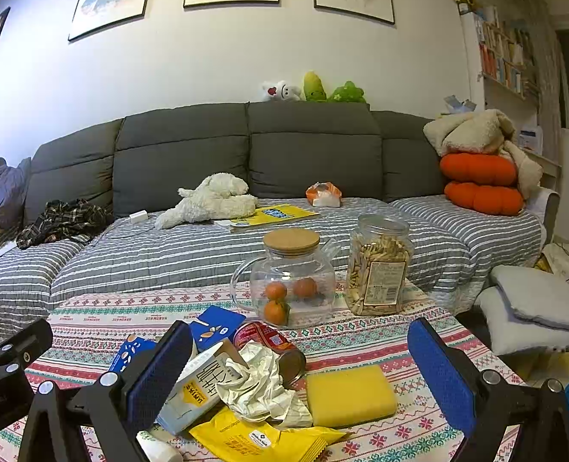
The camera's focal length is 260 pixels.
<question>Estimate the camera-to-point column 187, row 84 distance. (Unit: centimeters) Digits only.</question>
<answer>106.3</answer>
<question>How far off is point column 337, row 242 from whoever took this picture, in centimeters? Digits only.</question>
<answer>56.8</answer>
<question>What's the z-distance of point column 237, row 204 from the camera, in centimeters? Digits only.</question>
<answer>72.0</answer>
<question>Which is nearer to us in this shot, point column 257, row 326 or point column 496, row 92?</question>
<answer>point column 257, row 326</answer>
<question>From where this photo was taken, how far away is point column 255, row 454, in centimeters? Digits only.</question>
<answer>16.2</answer>
